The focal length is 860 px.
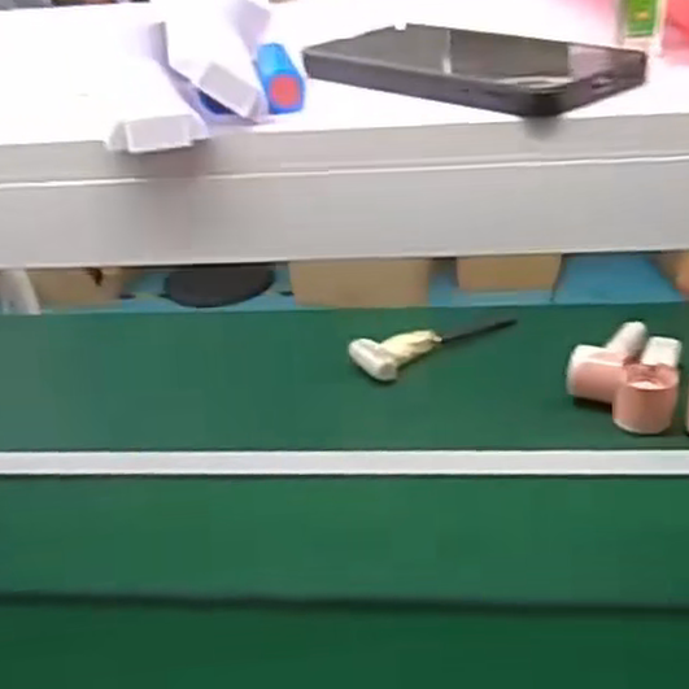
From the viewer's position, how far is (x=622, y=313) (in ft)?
3.907

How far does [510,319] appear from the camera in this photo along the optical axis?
49.30 inches

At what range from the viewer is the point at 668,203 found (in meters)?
1.440

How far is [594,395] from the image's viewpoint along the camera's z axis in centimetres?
101.2

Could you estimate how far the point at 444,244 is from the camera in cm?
168.9

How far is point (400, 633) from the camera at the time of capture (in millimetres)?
1150

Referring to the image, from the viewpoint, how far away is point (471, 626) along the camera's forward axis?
3.633ft

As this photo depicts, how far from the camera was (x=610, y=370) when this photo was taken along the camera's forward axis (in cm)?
99.7

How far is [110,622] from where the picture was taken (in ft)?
3.789
